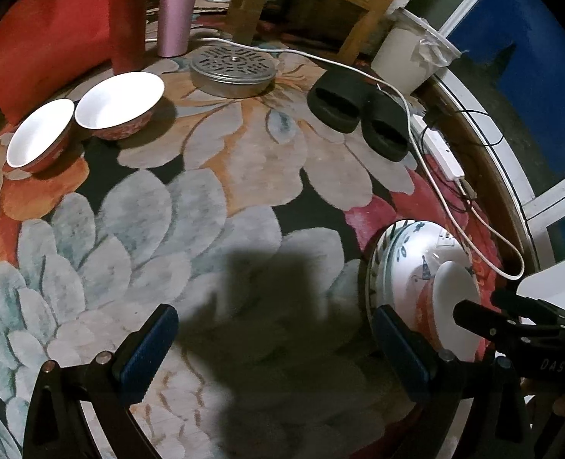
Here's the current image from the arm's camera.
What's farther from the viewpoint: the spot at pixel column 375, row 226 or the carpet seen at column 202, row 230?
spot at pixel column 375, row 226

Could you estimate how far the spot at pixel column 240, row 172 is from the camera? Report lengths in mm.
259

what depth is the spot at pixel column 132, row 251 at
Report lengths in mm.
188

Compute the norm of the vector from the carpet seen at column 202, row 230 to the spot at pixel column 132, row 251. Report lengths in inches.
2.9

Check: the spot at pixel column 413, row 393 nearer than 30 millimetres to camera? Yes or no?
No

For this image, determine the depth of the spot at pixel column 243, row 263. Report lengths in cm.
21.9

